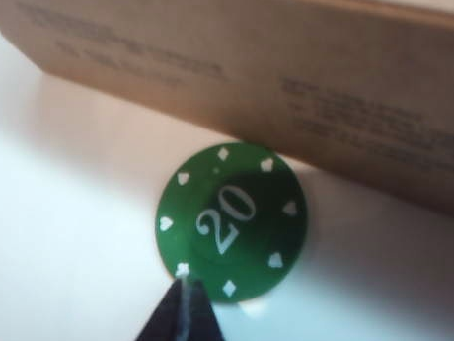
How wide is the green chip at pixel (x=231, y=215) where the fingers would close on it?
About 3.8 cm.
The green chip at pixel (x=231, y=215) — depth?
About 11.1 cm.
